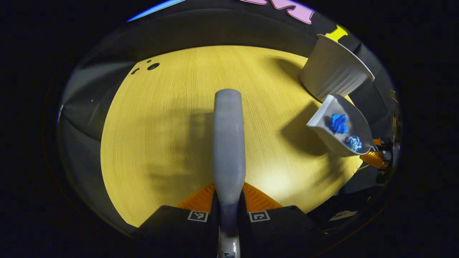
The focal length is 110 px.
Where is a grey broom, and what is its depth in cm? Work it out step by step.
Location: (228, 143)
Opposite edges: (212, 173), (245, 173)
Size in pixels = 245 - 212 = 33 px
Actual size ≈ 3.1 cm
Depth = focal length · actual size / size in pixels = 110 · 3.1 / 33 = 10.3 cm
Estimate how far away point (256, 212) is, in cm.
6.5
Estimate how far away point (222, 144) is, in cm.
10.7
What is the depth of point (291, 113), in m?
0.22
